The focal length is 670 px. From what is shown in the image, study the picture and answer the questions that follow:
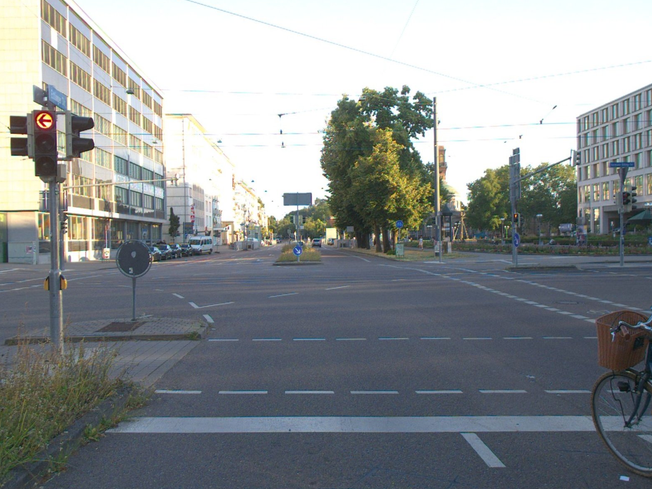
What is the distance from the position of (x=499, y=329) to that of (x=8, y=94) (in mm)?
51469

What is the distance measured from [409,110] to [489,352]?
60172 mm

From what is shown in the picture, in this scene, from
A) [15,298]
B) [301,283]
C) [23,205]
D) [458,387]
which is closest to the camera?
[458,387]

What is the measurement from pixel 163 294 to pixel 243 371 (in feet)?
39.0

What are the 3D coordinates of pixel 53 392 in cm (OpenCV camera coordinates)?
(-229, 119, 562)

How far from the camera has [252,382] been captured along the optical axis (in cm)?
757

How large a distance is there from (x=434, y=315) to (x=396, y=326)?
1.96 meters

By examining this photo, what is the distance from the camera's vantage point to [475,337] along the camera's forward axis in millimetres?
11154

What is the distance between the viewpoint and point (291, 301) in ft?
56.9

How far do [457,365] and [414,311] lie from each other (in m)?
6.48

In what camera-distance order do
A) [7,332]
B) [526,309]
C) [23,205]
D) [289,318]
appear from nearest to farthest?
[7,332] → [289,318] → [526,309] → [23,205]

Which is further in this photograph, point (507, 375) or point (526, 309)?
point (526, 309)

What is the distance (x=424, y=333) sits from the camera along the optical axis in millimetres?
11627

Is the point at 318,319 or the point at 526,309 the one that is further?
the point at 526,309

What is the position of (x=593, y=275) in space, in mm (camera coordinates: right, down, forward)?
(9598, 1053, 24247)

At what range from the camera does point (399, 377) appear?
25.9 feet

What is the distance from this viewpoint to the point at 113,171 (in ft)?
242

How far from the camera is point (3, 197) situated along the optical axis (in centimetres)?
5312

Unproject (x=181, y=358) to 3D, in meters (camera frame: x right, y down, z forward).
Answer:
(-1.93, 1.46, 8.99)

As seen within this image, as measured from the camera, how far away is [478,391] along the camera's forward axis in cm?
709

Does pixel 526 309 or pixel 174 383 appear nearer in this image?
pixel 174 383

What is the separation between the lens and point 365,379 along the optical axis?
7798mm

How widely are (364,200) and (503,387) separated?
57629 millimetres
